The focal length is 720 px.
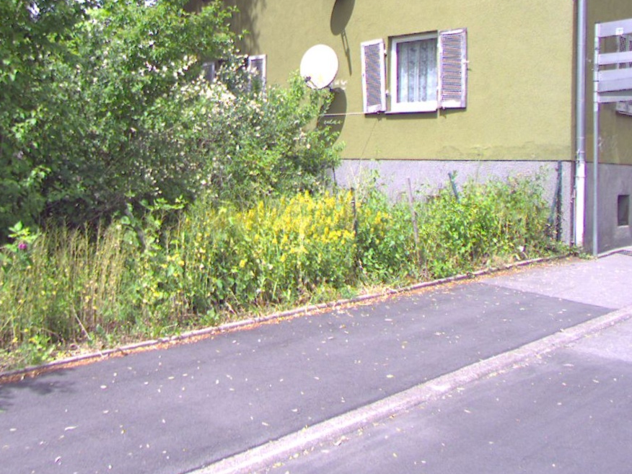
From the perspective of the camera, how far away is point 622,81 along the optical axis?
37.2 feet

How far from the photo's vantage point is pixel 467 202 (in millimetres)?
10228

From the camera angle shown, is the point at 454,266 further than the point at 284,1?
No

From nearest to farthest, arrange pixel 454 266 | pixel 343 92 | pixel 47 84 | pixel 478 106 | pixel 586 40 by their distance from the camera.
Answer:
pixel 47 84
pixel 454 266
pixel 586 40
pixel 478 106
pixel 343 92

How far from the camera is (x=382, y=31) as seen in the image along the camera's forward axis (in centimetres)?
1344

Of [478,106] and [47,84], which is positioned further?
[478,106]

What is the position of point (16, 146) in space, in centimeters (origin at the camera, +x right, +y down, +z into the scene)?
(-271, -77, 616)

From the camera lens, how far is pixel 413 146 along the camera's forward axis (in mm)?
13222

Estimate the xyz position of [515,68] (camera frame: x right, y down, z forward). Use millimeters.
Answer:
(3096, -2610, 12095)

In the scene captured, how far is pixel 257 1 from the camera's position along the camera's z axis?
15.2 metres

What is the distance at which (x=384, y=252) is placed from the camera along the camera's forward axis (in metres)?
8.48

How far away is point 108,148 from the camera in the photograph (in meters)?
7.92

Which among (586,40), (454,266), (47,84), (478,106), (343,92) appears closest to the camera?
(47,84)

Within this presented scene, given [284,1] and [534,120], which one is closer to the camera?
[534,120]

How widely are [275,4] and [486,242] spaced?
7.27 m

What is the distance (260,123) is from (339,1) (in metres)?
4.78

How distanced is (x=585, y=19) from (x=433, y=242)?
4572 millimetres

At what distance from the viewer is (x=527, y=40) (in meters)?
11.9

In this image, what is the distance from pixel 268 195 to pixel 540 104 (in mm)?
5564

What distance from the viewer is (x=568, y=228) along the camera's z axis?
1184 centimetres

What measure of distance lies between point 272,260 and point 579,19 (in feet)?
23.2

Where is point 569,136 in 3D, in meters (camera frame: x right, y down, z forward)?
(3.70, -1.49, 11.71)

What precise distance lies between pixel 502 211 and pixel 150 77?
5675 mm
